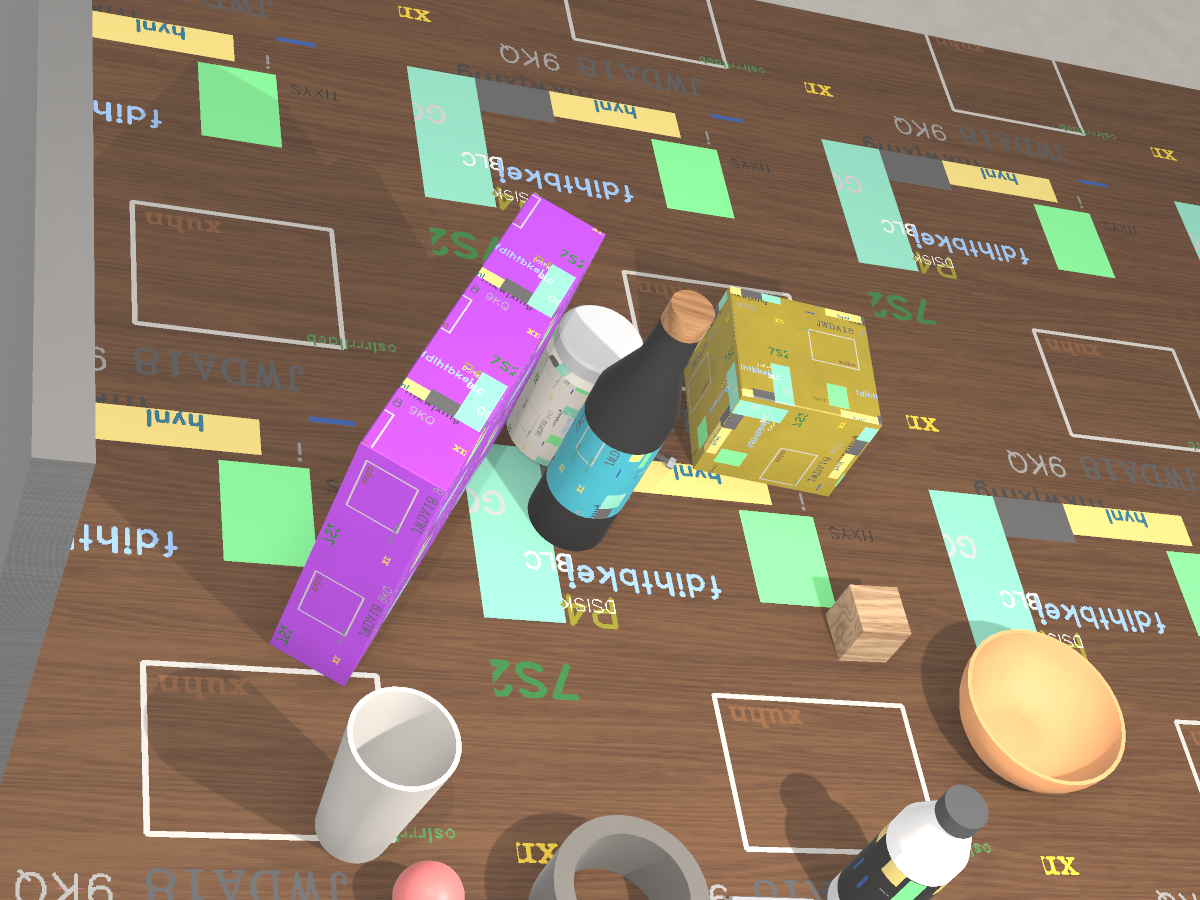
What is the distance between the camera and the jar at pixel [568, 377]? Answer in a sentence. The jar at pixel [568, 377] sits 1.39 metres from the camera.
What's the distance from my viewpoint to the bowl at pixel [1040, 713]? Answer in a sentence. In this image, the depth of the bowl at pixel [1040, 713] is roughly 1.48 metres.
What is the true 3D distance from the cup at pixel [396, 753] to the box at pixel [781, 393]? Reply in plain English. Straight-line distance, the cup at pixel [396, 753] to the box at pixel [781, 393]: 0.42 metres.
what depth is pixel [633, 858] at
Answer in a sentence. The camera is separated from pixel [633, 858] by 1.26 metres.
